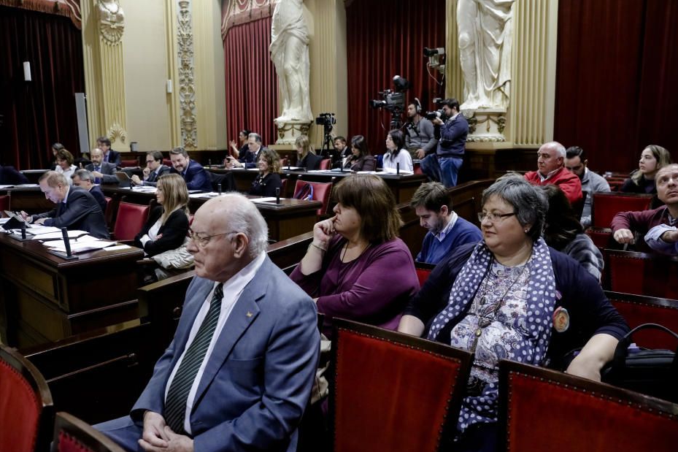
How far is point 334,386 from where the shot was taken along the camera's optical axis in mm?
1495

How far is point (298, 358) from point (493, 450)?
558mm

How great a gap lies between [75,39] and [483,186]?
777cm

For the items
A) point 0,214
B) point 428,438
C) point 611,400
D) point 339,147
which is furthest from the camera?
point 339,147

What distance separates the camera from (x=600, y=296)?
1557 mm

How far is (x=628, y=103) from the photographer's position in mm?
5919

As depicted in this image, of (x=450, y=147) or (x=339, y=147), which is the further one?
(x=339, y=147)

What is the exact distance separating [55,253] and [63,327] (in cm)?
40

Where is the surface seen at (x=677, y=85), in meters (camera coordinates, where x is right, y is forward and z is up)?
(3.49, 5.56, 1.45)

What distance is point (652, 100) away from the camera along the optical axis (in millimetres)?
5730

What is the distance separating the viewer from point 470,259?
1.68 m

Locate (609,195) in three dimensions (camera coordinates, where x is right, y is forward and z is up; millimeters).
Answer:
(1844, 3687, 210)

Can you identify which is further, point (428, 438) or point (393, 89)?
point (393, 89)

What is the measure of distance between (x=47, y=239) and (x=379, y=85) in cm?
621

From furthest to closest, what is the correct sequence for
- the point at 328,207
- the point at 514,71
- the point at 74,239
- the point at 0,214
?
the point at 514,71
the point at 328,207
the point at 0,214
the point at 74,239

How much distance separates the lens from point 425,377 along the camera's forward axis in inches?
52.6

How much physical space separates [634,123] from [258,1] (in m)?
6.62

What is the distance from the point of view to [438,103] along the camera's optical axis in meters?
6.47

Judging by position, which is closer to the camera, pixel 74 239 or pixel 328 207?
pixel 74 239

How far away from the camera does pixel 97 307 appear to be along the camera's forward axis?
287cm

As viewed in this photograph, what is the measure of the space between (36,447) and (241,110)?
31.8ft

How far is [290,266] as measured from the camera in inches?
108

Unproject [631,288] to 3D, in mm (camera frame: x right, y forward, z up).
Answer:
(1195, 2211, -253)
